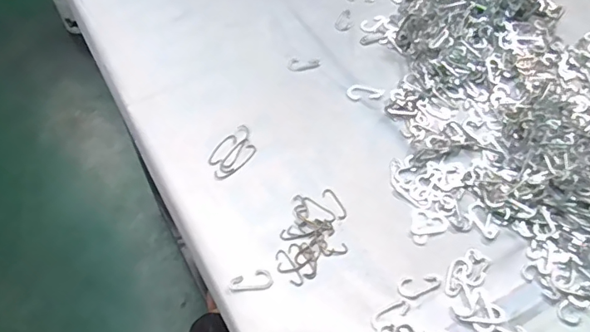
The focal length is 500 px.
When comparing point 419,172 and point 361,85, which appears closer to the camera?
point 419,172

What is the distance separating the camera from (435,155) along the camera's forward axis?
50.5cm

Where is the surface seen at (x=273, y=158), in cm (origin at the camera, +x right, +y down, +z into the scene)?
(-2.1, -0.7, 50.1)

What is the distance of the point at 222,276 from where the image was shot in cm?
42.3

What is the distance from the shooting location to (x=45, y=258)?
130.2 centimetres

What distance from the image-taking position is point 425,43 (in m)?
0.586

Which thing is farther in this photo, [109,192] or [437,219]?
[109,192]

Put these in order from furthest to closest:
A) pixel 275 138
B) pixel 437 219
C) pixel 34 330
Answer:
pixel 34 330
pixel 275 138
pixel 437 219

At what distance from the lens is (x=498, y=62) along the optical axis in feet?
1.902

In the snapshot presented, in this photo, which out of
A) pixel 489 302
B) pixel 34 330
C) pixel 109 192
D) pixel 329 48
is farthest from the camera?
pixel 109 192

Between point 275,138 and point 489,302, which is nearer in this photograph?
point 489,302

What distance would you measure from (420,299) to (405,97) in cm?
22.7

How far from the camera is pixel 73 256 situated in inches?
51.27

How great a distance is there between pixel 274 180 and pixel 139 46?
0.236 meters

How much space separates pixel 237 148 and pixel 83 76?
1.355 m

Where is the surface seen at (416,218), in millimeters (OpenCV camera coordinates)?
(113, 49, 463)

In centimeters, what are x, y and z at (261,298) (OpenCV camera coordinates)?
(-2.8, 11.0, 41.5)

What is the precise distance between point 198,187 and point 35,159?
4.109 ft

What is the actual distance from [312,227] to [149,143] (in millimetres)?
192

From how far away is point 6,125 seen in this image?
1587 mm

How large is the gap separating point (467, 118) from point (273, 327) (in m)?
0.307

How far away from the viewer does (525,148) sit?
1.615 ft

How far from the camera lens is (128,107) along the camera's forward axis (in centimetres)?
54.0
